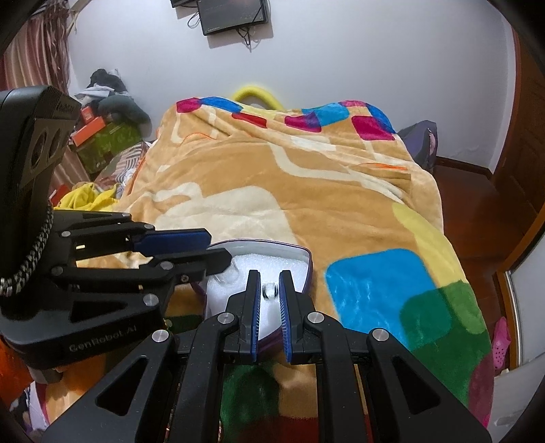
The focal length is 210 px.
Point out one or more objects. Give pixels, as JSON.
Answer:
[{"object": "small ring", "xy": [270, 290]}]

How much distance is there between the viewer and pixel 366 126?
49.9 cm

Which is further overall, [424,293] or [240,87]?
[240,87]

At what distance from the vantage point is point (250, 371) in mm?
124

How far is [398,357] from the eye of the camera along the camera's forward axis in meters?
0.052

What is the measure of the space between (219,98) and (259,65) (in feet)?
2.209

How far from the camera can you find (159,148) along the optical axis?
1.753 ft

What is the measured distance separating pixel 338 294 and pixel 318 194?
0.133m

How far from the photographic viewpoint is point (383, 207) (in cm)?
22.5

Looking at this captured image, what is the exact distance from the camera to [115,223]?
0.127 m

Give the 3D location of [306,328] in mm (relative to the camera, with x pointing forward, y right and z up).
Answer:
(75, 16, -41)

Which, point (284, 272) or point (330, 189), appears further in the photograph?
point (330, 189)

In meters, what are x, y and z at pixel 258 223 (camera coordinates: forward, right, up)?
(0.236, -0.008, 0.003)

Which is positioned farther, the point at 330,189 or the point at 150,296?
the point at 330,189

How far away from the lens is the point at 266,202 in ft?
0.842

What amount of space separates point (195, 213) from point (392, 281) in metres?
0.240

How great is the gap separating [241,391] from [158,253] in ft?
0.375

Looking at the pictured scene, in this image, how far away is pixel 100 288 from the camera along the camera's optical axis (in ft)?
0.232
